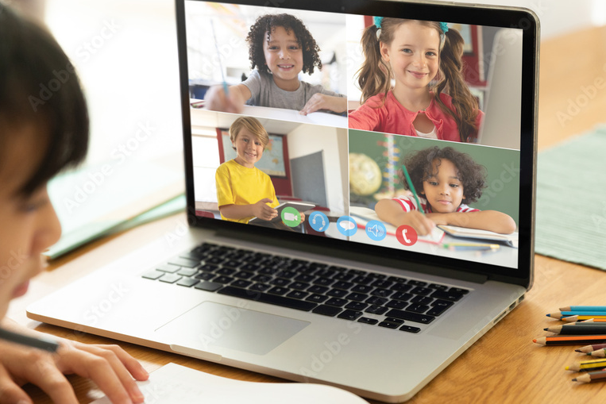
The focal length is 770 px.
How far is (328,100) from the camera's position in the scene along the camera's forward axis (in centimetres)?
85

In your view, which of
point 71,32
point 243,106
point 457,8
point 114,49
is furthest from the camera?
point 71,32

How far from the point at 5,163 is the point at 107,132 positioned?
1.30 metres

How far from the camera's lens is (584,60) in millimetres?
1695

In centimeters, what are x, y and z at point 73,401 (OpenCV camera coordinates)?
(-19, 17, 65)

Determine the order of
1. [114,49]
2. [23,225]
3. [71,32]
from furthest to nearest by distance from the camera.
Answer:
[71,32] → [114,49] → [23,225]

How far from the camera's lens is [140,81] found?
6.81 ft

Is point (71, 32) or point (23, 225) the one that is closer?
point (23, 225)

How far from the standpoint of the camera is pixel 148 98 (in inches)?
80.4

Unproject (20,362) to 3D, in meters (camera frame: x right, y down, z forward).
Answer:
(-0.26, 0.15, 0.70)

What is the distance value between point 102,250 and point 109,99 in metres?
1.20

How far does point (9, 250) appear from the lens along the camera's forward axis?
560mm

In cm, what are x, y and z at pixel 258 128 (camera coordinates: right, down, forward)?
(-5, -9, 91)

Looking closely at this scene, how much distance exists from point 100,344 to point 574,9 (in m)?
2.76

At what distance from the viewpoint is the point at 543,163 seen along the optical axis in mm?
1218

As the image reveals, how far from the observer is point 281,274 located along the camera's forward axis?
2.89ft

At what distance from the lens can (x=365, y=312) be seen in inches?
30.8

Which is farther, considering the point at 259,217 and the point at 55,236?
the point at 259,217

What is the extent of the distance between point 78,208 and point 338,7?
52 centimetres

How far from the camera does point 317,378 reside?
683 millimetres

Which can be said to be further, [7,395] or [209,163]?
[209,163]

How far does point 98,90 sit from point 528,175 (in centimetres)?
160

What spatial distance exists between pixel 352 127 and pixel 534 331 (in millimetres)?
282
